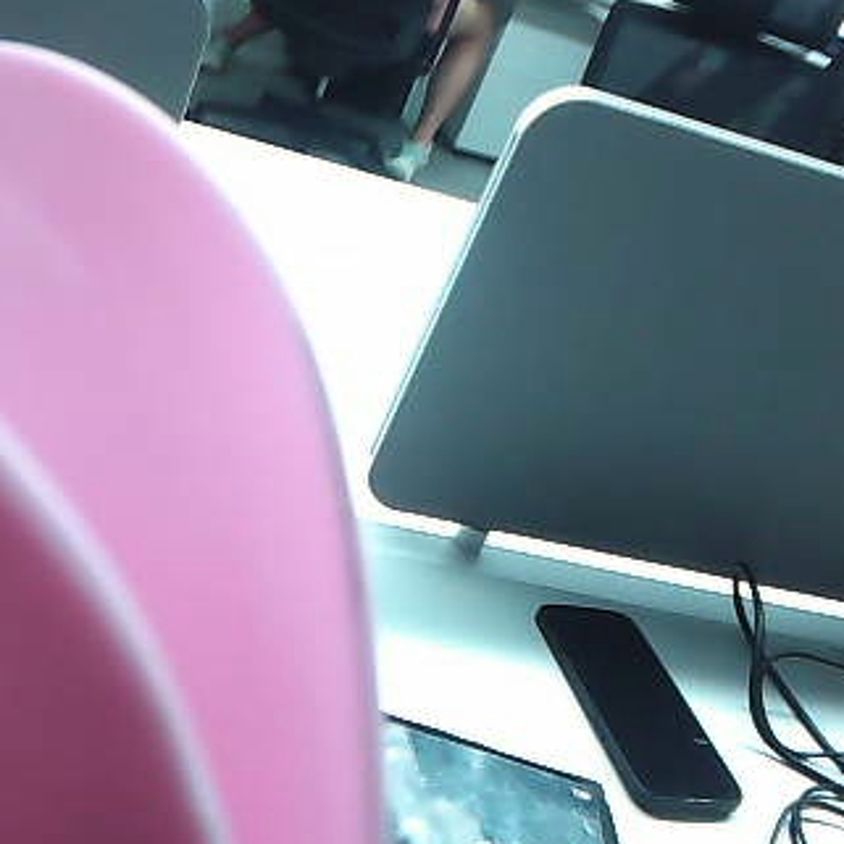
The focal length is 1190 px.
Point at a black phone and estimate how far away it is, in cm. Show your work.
Pixel: (656, 742)
Edges: (569, 605), (702, 820)
Span in pixels = √((702 − 569)² + (820 − 605)²) = 253 px
True span ≈ 16.5 cm
Distance from the camera = focal length × true span / span in pixels = 1190 × 16.5 / 253 = 77.6 cm
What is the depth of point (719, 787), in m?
0.731
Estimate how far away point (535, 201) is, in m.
0.740
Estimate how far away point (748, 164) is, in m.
0.744
